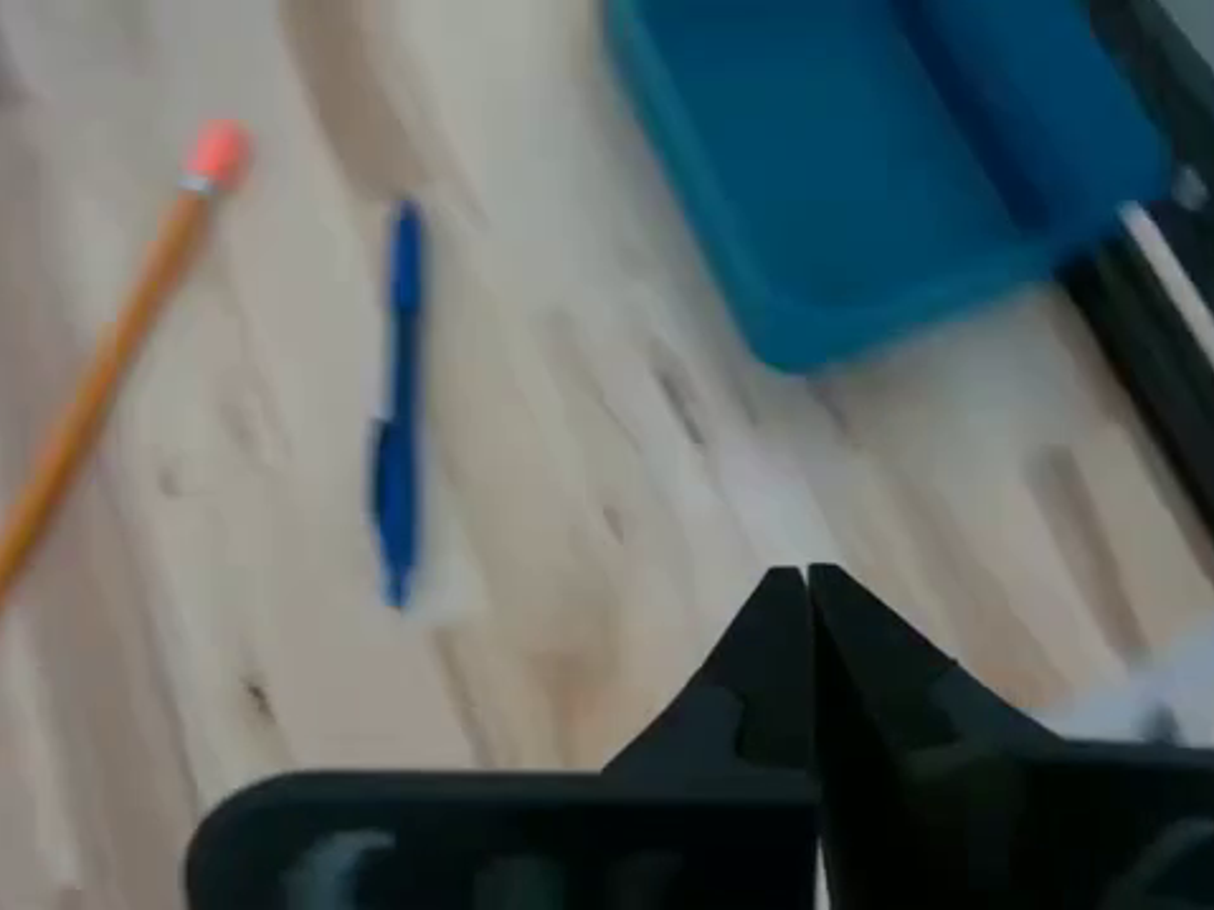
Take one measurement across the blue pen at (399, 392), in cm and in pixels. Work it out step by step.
True size: about 13.7 cm
Endpoints: (390, 604), (409, 201)
Size in pixels = sqrt((409 - 390)^2 + (604 - 201)^2) = 403 px
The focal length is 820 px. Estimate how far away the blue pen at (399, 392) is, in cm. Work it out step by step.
Distance from the camera = focal length * true size / size in pixels = 820 * 13.7 / 403 = 27.9 cm
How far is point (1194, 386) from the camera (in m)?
0.27
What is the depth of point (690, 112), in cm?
30.4
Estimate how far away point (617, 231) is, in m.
0.29
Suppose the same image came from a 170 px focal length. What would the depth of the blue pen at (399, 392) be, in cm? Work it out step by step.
Distance from the camera = focal length * true size / size in pixels = 170 * 13.7 / 403 = 5.8 cm
